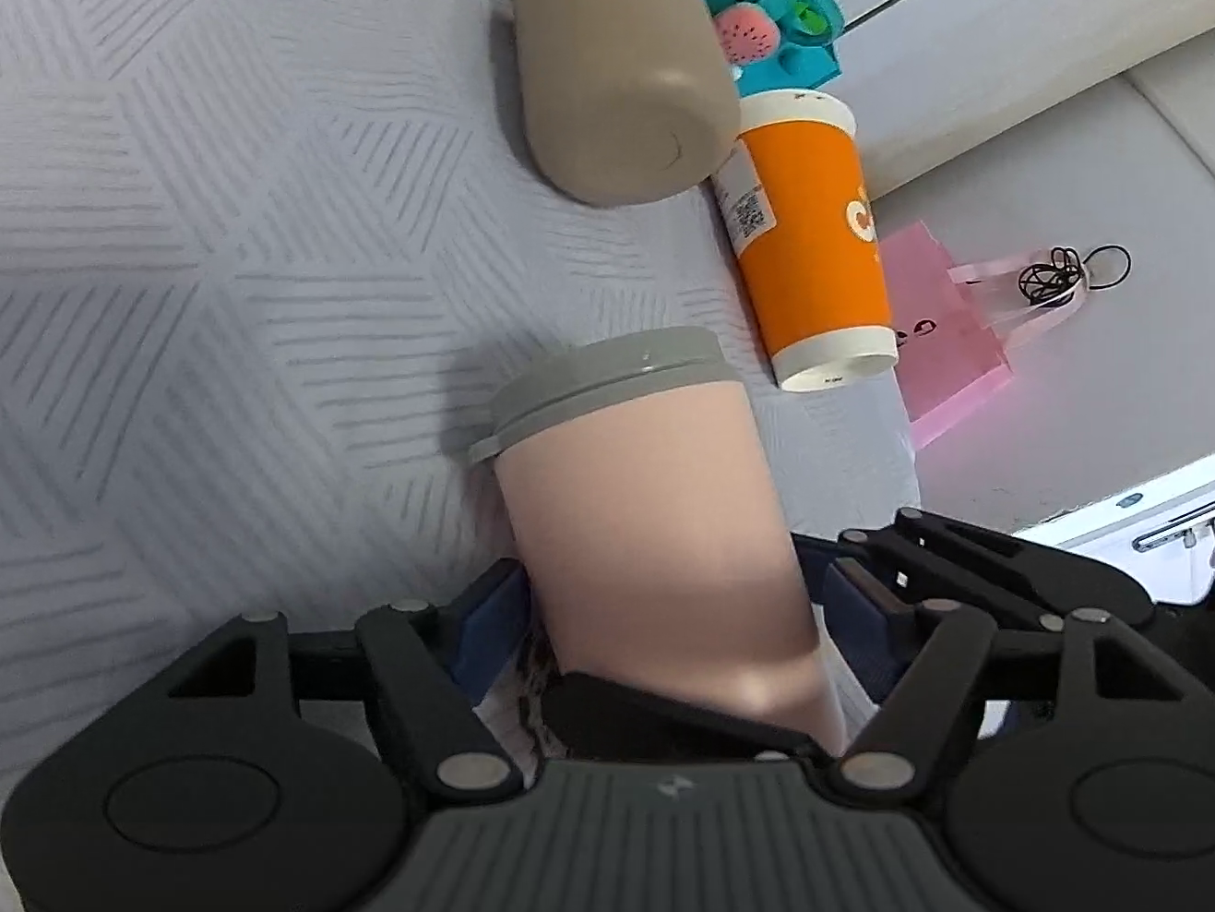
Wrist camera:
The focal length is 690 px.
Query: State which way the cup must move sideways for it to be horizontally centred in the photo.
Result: left
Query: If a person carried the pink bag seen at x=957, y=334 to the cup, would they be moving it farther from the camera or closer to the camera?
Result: closer
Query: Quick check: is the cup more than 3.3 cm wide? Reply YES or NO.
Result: YES
